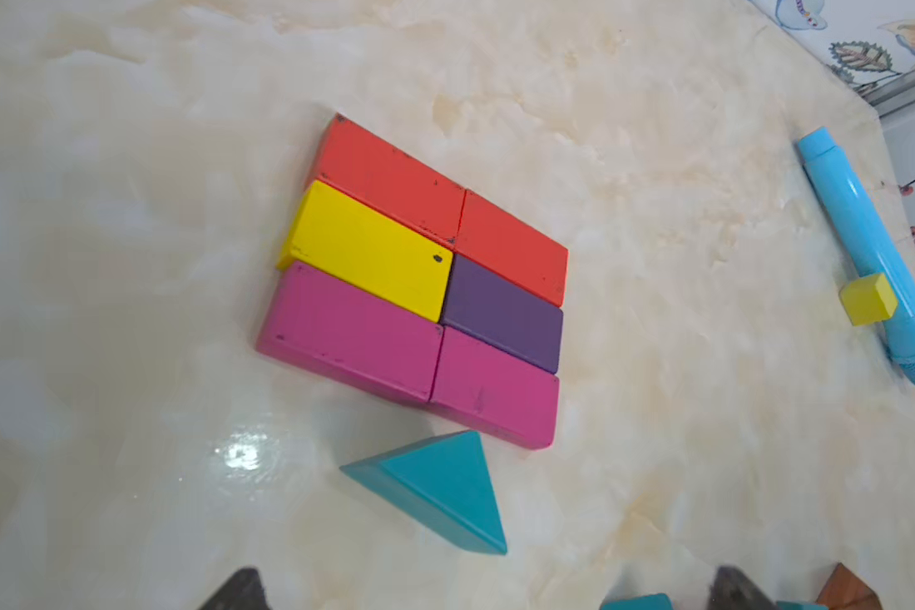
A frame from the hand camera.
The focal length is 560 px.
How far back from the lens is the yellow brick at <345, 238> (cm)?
19.9 cm

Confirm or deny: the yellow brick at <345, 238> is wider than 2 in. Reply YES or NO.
NO

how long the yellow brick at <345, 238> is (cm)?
6.0 cm

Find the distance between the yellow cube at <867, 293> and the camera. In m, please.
0.466 m

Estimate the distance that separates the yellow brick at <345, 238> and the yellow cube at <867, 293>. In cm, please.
45.4 cm

